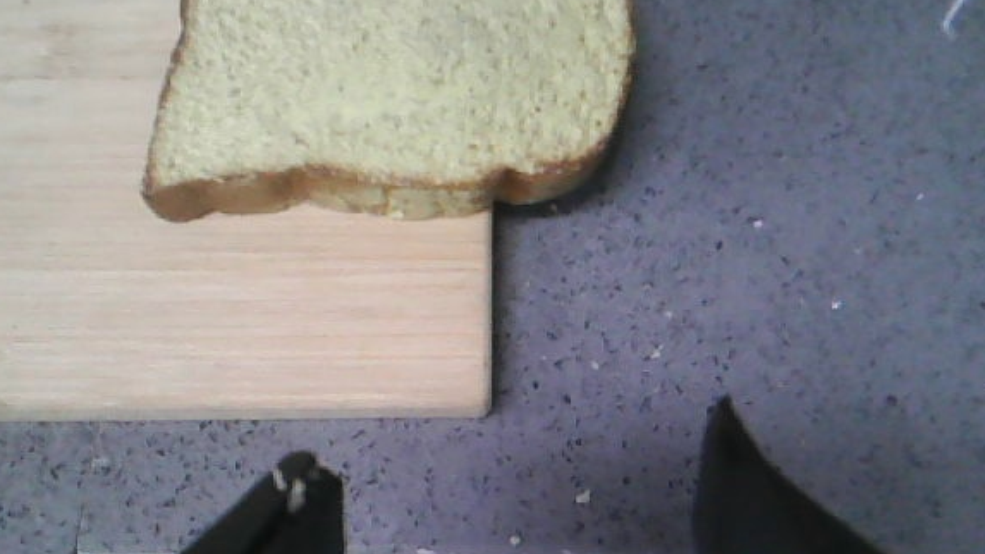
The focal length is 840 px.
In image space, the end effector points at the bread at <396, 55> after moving up.
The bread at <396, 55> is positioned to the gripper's left.
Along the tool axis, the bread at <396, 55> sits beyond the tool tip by 0.169 m.
